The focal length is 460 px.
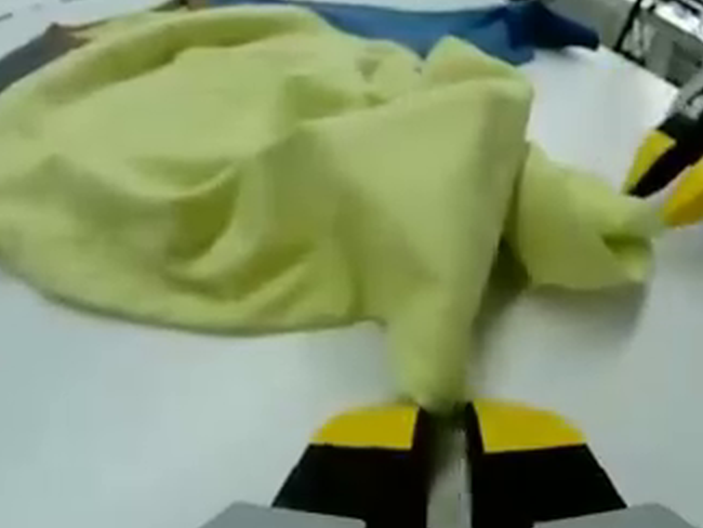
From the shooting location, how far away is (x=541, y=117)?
0.924 feet

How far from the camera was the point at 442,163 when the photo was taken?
0.130 m

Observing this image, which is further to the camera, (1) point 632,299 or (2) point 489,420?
(1) point 632,299

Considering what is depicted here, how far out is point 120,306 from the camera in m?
0.132

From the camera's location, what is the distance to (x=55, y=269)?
0.134 metres

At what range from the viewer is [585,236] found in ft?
0.490

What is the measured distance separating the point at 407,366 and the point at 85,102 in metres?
0.204

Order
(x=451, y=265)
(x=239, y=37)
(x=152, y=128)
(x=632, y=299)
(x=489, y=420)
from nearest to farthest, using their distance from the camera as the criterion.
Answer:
(x=489, y=420) → (x=451, y=265) → (x=632, y=299) → (x=152, y=128) → (x=239, y=37)

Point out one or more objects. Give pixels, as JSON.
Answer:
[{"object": "yellow garment", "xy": [232, 163]}, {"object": "white table", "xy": [16, 412]}]

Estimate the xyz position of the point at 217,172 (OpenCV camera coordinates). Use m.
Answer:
(-0.053, -0.034, 0.170)

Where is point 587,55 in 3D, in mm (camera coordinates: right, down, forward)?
(269, -242, 443)

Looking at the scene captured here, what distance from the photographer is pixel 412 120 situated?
0.136 m

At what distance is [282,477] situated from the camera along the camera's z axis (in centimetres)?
10.8

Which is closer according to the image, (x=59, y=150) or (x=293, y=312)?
(x=293, y=312)

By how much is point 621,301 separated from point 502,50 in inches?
11.29

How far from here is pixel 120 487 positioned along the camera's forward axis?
9.6 centimetres

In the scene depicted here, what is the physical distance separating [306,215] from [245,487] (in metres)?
0.083
